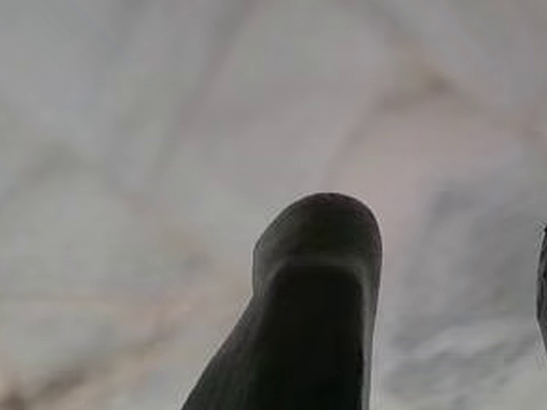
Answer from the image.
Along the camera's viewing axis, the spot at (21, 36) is 84 centimeters out.
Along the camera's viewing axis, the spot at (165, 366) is 72 centimeters out.
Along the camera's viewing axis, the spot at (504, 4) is 64 centimeters out.
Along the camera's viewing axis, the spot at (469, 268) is 65 centimeters out.
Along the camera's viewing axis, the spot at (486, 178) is 64 centimeters out.
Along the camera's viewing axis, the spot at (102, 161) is 76 centimeters out.
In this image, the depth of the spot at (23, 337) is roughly 76 centimeters.
